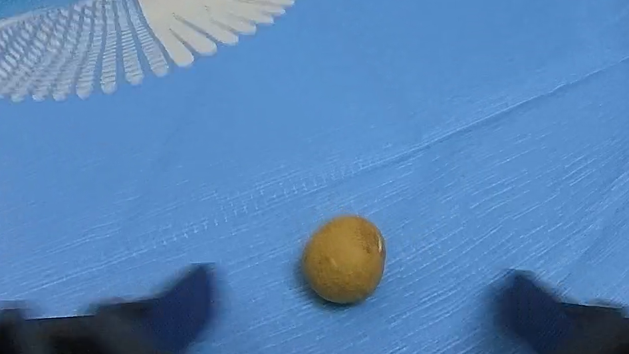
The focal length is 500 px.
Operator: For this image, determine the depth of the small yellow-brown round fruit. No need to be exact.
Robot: 140 millimetres
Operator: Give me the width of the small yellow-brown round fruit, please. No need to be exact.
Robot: 24 millimetres
